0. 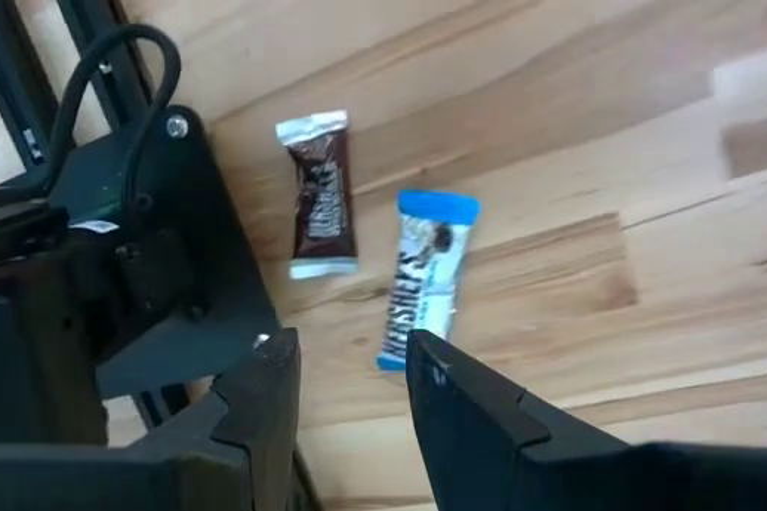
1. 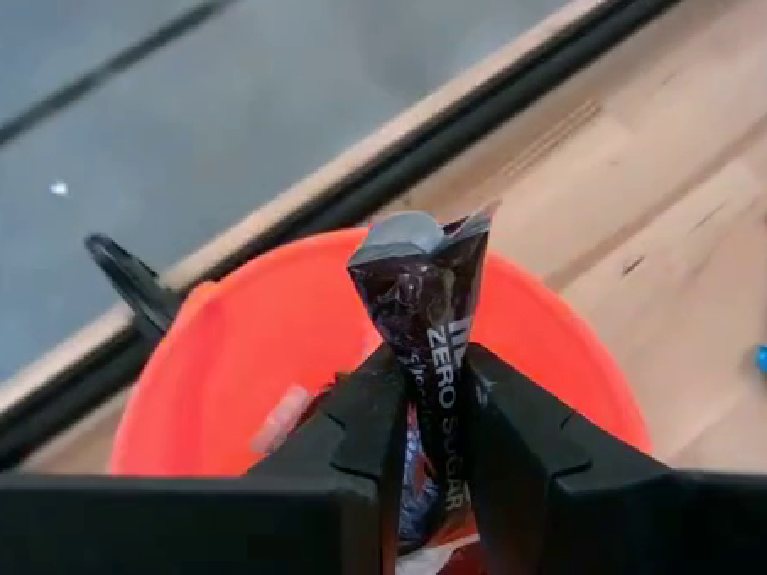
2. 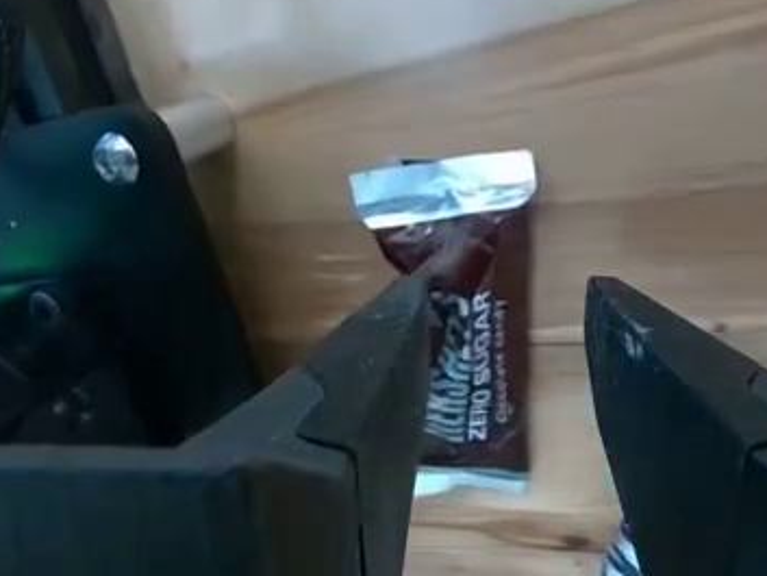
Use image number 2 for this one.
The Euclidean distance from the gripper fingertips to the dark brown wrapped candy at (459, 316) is 1.9 centimeters.
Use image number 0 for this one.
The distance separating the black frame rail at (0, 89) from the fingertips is 22.7 centimeters.
